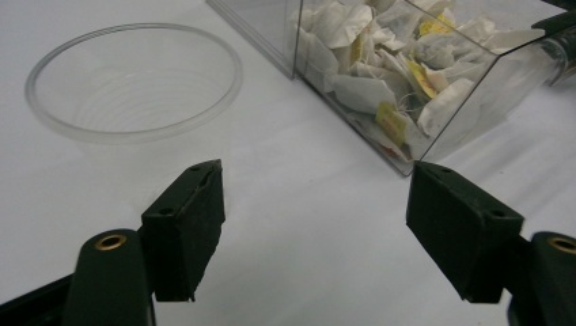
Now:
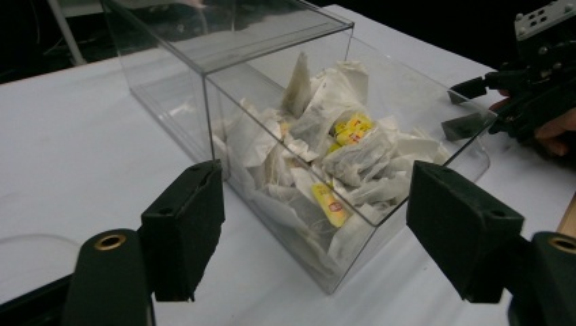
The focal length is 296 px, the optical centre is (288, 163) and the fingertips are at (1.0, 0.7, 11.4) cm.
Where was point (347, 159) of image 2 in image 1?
[439, 43]
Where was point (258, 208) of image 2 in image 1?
[335, 99]
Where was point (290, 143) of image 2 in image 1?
[377, 31]
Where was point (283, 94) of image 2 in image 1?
out of view
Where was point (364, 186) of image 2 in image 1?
[458, 66]
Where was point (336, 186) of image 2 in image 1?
[425, 67]
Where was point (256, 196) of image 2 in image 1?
[337, 82]
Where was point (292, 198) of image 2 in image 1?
[381, 75]
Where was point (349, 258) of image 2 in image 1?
[441, 125]
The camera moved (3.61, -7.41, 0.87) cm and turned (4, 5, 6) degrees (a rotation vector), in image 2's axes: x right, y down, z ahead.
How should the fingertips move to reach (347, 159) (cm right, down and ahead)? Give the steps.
In image 1: (439, 43)
Lens distortion: small
With the camera's turn undone = (439, 43) rotated by (-4, -5, -6) degrees = (393, 58)
Parallax in y = 58 - 159 = -101 px
Pixels from centre = 58 - 163 = -105 px
Depth = (focal length × move down - pixels from centre × move ahead) / parallax = (296 × (-7.41) - (-105) × 0.87) / (-101) = (-2193.36 - (-91.35)) / (-101) = -2102.01 / (-101) = 20.8 cm
Right of the camera = (x - centre x) × depth / focal length = (347 - 288) × 20.8 / 296 = 4.1 cm
Down from the camera = (y - centre y) × depth / focal length = (159 - 163) × 20.8 / 296 = -0.3 cm
From the fingertips = (right, down, depth) - fingertips = (4.1, -0.3, 20.8) - (1.0, 0.7, 11.4) = (3.1, -1.0, 9.4) cm
Between the fingers? no
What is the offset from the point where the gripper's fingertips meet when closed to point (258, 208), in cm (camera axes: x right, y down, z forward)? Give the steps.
In image 1: (335, 99)
Lens distortion: small
With the camera's turn undone = (335, 99) rotated by (-4, -5, -6) degrees = (303, 118)
Parallax in y = 118 - 208 = -90 px
Pixels from centre = 118 - 163 = -45 px
Depth = (focal length × move down - pixels from centre × move ahead) / parallax = (296 × (-7.41) - (-45) × 0.87) / (-90) = (-2193.36 - (-39.15)) / (-90) = -2154.21 / (-90) = 23.9 cm
Right of the camera = (x - centre x) × depth / focal length = (258 - 288) × 23.9 / 296 = -2.4 cm
Down from the camera = (y - centre y) × depth / focal length = (208 - 163) × 23.9 / 296 = 3.6 cm
From the fingertips = (right, down, depth) - fingertips = (-2.4, 3.6, 23.9) - (1.0, 0.7, 11.4) = (-3.4, 2.9, 12.5) cm
Between the fingers? no
